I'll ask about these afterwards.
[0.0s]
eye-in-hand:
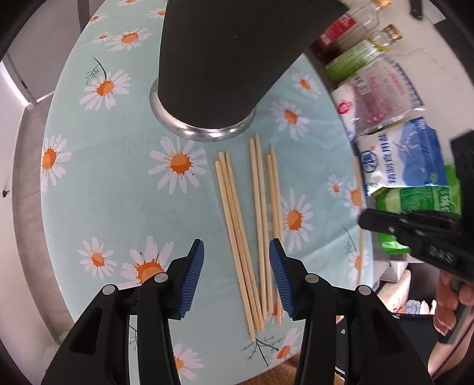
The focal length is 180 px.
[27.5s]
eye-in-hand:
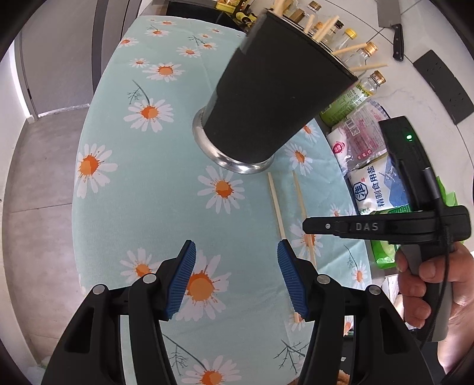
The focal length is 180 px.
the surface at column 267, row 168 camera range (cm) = 24.0
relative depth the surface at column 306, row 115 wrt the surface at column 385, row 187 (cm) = -13.2
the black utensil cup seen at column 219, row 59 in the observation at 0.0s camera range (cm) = 8.3
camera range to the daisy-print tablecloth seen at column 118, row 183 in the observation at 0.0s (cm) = 13.6
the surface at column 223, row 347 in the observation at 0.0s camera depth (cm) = 14.5
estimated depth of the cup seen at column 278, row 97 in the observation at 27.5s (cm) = 12.8
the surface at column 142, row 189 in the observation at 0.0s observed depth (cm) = 14.4
